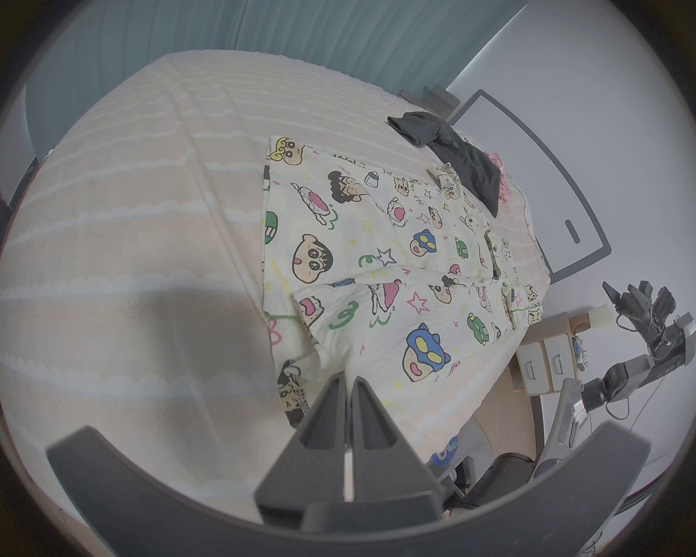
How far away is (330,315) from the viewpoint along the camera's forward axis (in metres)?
0.118

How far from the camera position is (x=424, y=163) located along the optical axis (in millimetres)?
439

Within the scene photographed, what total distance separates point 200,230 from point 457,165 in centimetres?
68.4

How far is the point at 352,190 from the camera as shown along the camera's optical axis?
8.98 inches

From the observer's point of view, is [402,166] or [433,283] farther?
[402,166]

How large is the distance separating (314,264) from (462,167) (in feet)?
2.027

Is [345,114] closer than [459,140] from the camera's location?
Yes

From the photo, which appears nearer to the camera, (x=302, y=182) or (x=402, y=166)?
(x=302, y=182)

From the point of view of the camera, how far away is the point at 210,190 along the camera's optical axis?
5.92 inches

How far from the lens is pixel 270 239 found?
0.159 metres

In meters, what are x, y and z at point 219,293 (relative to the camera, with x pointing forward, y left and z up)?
(0.126, 0.097, -0.011)

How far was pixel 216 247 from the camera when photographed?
0.451 ft

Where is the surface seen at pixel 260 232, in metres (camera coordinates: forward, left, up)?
(0.160, 0.080, 0.042)

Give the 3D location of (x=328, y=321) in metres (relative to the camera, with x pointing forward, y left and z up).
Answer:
(0.114, 0.011, -0.026)

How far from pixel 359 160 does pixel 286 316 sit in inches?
11.32

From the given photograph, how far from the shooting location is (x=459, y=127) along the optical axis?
1.158m

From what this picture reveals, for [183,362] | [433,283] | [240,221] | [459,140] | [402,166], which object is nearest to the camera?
[183,362]

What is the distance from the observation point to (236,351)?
0.116 m

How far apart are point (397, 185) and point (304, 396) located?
0.324 metres

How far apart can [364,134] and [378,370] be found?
453mm

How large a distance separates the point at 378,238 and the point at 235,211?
15.5 centimetres

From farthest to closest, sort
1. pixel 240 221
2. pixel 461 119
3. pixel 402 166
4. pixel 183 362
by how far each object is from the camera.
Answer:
pixel 461 119, pixel 402 166, pixel 240 221, pixel 183 362

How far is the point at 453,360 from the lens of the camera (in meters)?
0.143
